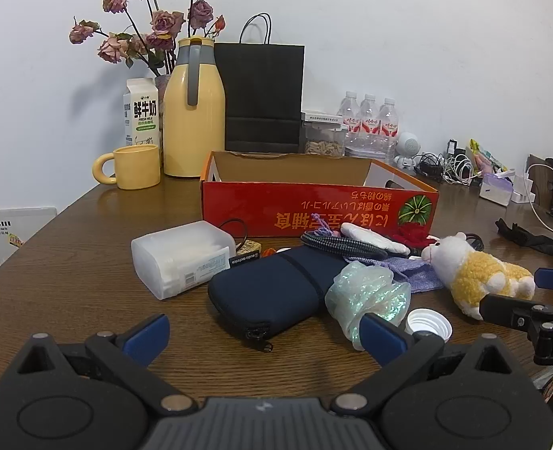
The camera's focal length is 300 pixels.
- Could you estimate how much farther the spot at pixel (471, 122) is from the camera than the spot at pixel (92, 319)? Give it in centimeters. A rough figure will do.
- 67 cm
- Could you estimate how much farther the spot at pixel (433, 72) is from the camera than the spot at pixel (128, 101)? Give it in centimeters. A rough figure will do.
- 20 cm
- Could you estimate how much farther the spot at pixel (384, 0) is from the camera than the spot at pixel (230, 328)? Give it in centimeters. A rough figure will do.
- 48 cm
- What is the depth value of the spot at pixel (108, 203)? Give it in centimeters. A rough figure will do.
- 46 cm
